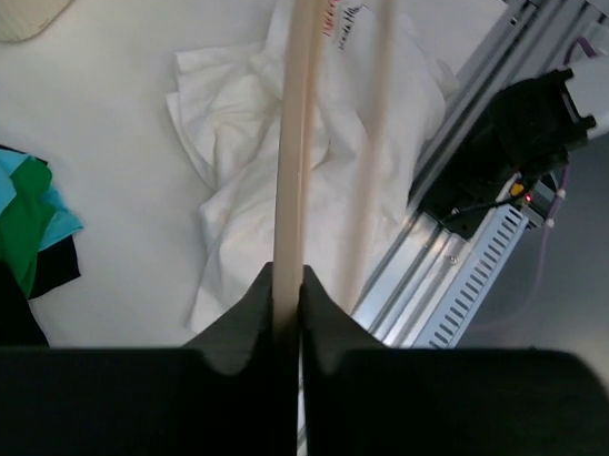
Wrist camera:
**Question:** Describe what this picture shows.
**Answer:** A close-up camera view looks past a blurry tan rod-like object at a crumpled white cloth on a white surface, with colored fabric to the left and a metal rail to the right.

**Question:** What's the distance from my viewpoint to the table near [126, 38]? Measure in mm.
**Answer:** 480 millimetres

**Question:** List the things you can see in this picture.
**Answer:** A crumpled white cloth, green, blue and black fabric, a white tabletop, a metal rail with a black mechanism, and a tan rod-like object close to the camera.

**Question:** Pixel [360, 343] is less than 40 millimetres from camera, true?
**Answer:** Nope

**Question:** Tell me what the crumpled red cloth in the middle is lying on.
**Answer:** The cloth is white, not red; it's on a white surface.

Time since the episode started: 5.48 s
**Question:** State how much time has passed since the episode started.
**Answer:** 5.48 seconds

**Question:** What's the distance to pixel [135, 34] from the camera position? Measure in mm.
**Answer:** 482 millimetres

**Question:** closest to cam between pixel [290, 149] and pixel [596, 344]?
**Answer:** Pixel [290, 149]

